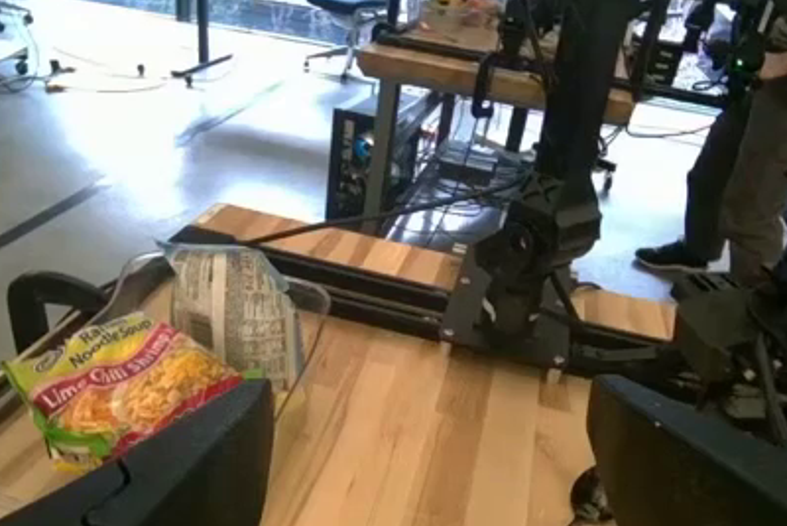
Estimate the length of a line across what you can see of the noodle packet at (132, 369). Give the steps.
True size ≈ 11.3 cm
Edge pixels: (35, 423), (189, 339)
Apparent size = √((189 − 35)² + (423 − 339)²) = 175 px
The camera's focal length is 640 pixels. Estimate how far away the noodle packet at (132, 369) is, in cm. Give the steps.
Distance from the camera = focal length × true size ÷ apparent size = 640 × 11.3 ÷ 175 = 41.3 cm
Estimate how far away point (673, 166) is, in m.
3.778
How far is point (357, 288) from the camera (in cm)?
69.7
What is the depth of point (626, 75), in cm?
195.2
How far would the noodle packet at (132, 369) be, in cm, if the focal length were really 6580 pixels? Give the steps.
Distance from the camera = focal length × true size ÷ apparent size = 6580 × 11.3 ÷ 175 = 424.9 cm
